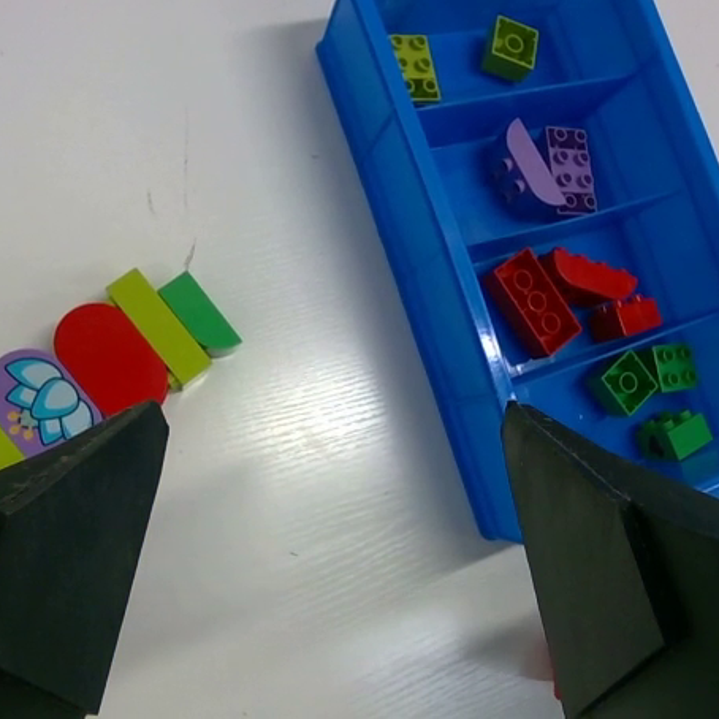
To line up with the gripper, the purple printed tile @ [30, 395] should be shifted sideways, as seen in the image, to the right.
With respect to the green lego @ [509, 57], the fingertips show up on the left side of the frame.
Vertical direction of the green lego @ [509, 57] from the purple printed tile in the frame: up
